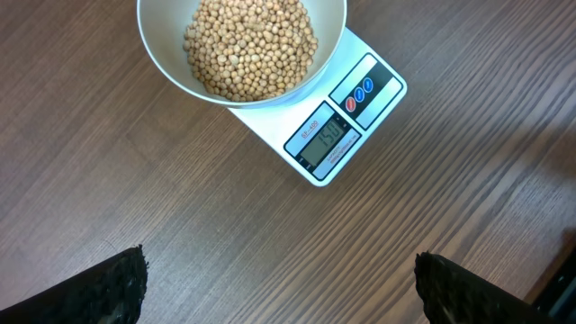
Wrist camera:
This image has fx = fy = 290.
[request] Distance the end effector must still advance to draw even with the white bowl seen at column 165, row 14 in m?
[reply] Roughly 0.214 metres
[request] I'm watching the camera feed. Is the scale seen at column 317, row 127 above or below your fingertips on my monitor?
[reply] Above
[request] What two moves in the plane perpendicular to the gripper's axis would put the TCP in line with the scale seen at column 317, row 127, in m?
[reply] Right 0.030 metres; down 0.029 metres
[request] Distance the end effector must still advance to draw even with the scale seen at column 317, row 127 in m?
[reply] Roughly 0.218 metres
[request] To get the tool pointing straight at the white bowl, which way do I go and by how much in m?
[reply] Left 0.108 metres; up 0.077 metres
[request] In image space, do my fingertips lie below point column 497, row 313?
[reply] No
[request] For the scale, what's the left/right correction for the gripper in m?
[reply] Right 0.030 metres
